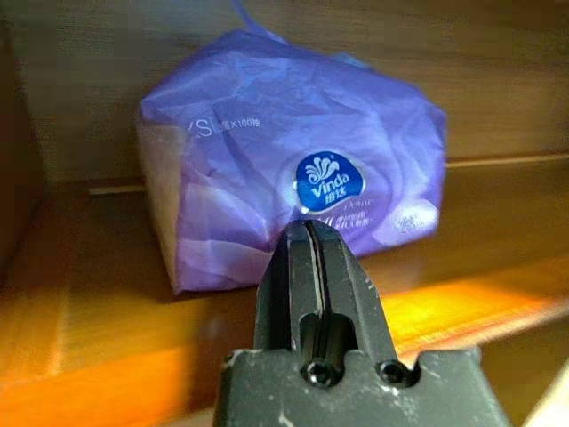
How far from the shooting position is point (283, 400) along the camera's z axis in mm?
54

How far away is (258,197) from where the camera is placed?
0.114 m

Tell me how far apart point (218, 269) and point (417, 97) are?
11.1cm

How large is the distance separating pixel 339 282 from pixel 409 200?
0.078 m

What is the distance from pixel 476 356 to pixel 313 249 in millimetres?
41

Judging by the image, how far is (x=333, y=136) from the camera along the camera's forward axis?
0.123m

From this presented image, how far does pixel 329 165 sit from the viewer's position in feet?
0.405

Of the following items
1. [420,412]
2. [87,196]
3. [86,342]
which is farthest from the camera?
[87,196]

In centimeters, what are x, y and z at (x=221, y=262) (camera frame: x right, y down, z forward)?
(-2.1, 1.6, 11.6)

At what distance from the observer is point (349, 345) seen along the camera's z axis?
0.069m

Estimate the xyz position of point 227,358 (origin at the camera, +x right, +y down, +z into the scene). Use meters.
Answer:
(-0.010, 0.025, 0.061)

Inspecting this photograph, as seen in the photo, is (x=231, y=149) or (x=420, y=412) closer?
(x=420, y=412)

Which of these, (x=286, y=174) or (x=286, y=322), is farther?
(x=286, y=174)

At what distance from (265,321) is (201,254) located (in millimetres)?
49

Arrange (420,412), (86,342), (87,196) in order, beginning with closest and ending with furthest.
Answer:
(420,412) → (86,342) → (87,196)

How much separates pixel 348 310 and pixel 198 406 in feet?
0.158

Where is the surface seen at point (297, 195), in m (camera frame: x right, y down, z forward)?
(0.004, -0.006, 0.118)

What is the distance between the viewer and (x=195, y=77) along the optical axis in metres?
0.122

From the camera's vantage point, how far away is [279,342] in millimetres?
67

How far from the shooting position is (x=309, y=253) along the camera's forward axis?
0.086 m

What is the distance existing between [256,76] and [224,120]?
2.1 centimetres

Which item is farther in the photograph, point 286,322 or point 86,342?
point 86,342

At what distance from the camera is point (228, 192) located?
0.111 metres
